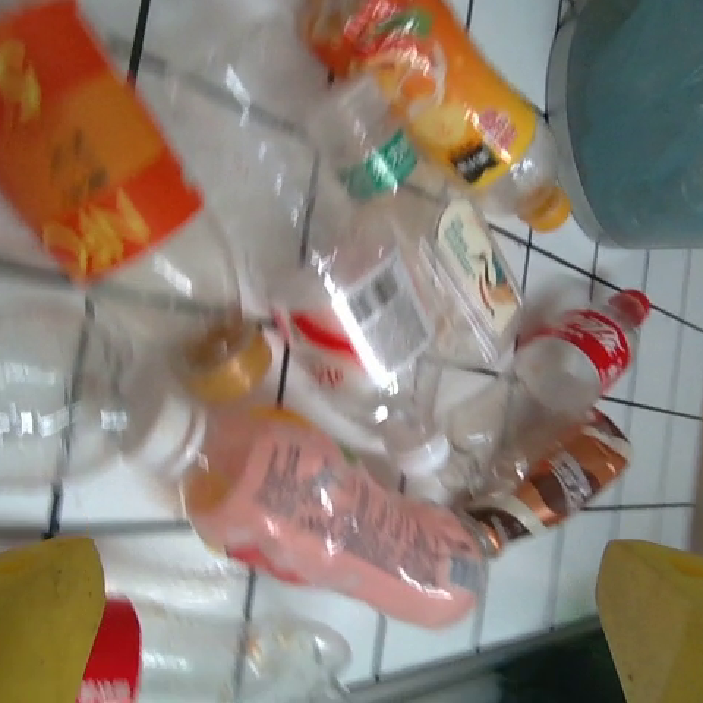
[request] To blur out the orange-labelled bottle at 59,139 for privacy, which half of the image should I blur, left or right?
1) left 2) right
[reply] 1
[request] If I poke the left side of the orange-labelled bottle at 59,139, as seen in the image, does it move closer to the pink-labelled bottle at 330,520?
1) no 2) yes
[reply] 2
